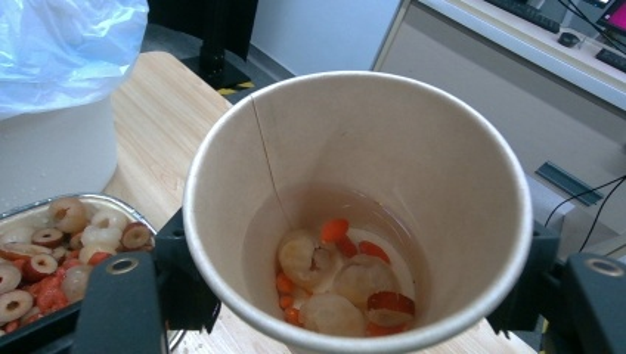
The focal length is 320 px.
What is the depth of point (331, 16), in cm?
146.1
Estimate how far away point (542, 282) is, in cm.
7.0
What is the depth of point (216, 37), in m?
1.520
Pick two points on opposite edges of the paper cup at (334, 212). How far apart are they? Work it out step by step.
Real span ≈ 7.3 cm
Opposite edges: (183, 212), (530, 212)
Span in pixels = 530 − 183 = 347 px
